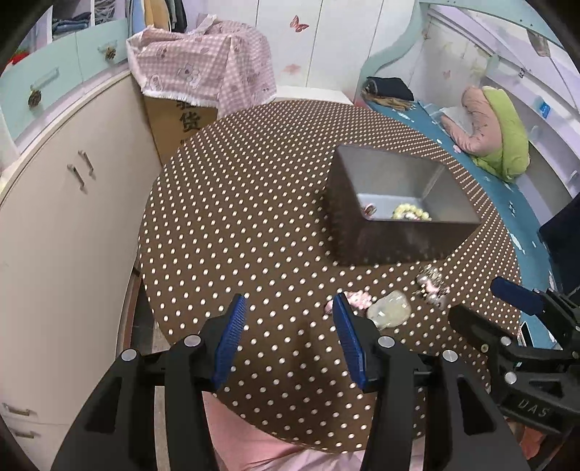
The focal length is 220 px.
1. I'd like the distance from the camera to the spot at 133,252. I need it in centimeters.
83.7 centimeters
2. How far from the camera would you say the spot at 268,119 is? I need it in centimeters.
34.8 centimeters
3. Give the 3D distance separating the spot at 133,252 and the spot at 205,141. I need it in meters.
0.819 meters
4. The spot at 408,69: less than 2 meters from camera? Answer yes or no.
yes
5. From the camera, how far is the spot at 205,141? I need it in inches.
11.7 inches
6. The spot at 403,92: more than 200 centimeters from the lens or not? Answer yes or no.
no
